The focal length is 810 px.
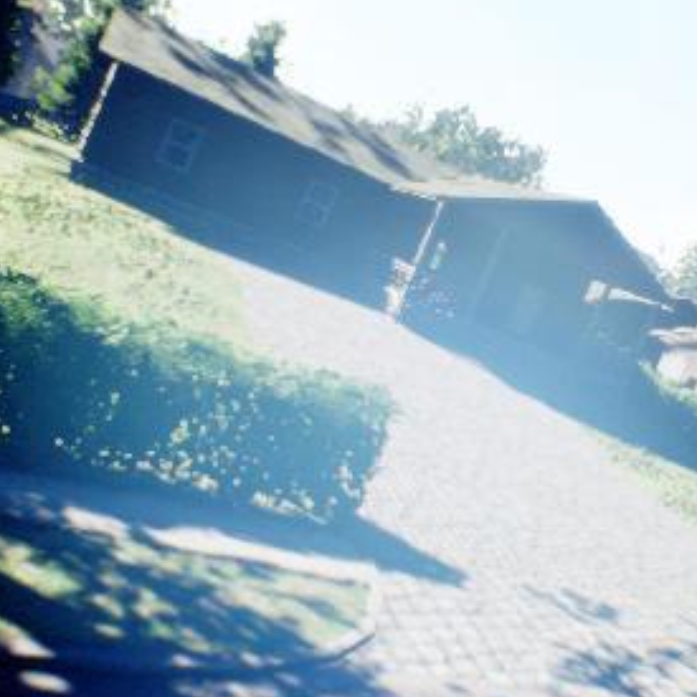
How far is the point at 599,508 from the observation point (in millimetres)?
16799

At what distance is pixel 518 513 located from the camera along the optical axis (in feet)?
47.7

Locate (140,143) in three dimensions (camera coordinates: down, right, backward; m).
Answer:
(-6.80, -6.54, -28.33)

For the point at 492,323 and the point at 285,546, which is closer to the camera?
the point at 285,546

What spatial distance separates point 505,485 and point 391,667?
805 centimetres

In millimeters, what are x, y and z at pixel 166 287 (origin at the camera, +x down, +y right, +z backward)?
(-1374, -3811, -19020)

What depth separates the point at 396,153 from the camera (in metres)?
33.8

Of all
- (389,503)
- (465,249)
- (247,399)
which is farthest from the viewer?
(465,249)

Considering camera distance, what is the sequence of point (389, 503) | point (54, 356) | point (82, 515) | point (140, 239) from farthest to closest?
point (140, 239) → point (389, 503) → point (54, 356) → point (82, 515)

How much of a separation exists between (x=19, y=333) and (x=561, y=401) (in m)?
20.3

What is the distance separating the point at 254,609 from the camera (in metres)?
8.24

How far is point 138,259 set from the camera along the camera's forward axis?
779 inches

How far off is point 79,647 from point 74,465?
153 inches

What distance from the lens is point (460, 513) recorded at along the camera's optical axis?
1347 centimetres

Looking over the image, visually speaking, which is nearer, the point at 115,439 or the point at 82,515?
the point at 82,515

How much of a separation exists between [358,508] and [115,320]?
12.6 feet

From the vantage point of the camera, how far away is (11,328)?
9224mm

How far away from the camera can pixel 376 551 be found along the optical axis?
35.8 feet

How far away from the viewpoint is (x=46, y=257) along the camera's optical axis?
17515 millimetres

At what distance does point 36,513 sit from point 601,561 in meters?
9.27

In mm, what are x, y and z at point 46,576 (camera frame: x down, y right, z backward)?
(1904, -2433, -7647)

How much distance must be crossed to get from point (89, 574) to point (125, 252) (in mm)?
12994
